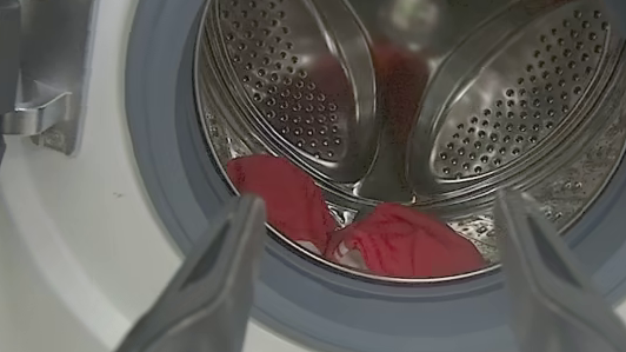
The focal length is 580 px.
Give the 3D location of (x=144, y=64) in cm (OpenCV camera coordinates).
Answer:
(-9.4, -6.3, 34.3)

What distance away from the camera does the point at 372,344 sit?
0.409 meters

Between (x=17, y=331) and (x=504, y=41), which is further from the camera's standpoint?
(x=504, y=41)

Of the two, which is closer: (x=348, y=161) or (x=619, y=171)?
(x=619, y=171)

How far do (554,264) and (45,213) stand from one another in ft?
1.230

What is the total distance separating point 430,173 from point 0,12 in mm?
577

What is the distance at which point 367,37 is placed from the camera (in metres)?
0.697

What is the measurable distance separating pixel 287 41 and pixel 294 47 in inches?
0.43

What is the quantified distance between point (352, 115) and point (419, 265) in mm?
261

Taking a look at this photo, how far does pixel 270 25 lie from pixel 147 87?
39.5 centimetres

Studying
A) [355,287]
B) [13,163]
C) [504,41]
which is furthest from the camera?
[504,41]

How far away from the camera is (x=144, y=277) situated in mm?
414

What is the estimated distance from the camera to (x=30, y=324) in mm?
421

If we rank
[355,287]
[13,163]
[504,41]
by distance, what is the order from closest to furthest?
1. [13,163]
2. [355,287]
3. [504,41]

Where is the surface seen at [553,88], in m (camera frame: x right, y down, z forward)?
(0.301, -0.110, 0.699)

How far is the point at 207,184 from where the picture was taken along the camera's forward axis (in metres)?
0.419

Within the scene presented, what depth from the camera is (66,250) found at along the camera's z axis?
1.340ft

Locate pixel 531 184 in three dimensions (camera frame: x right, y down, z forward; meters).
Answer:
(0.281, 0.011, 0.722)

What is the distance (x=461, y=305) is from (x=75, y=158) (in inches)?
11.13

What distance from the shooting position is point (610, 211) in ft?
1.232

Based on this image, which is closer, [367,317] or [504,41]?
[367,317]

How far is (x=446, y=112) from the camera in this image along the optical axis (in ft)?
2.392

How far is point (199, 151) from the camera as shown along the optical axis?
41.6 centimetres
